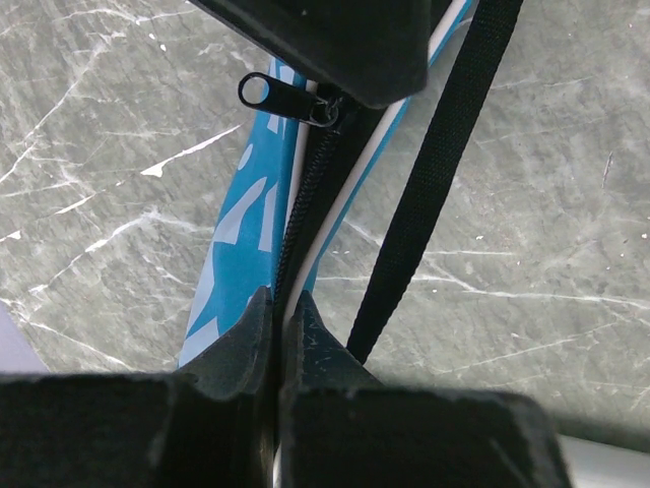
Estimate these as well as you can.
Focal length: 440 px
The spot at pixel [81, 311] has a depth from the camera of 0.434 metres.
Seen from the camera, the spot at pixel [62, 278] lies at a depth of 0.424 metres.
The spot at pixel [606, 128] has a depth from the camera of 0.244 metres.
